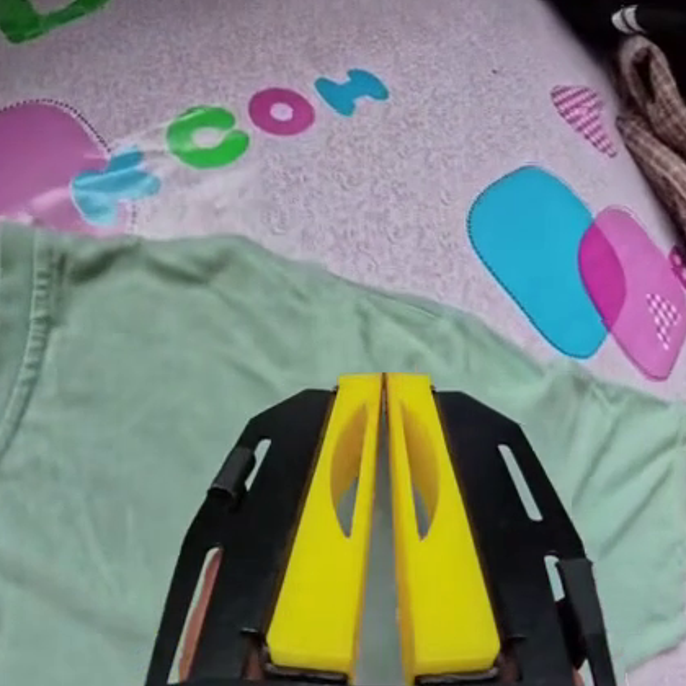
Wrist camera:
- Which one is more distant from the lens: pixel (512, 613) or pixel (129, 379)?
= pixel (129, 379)
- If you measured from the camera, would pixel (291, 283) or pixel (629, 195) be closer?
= pixel (291, 283)
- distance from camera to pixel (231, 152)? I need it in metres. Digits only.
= 0.24
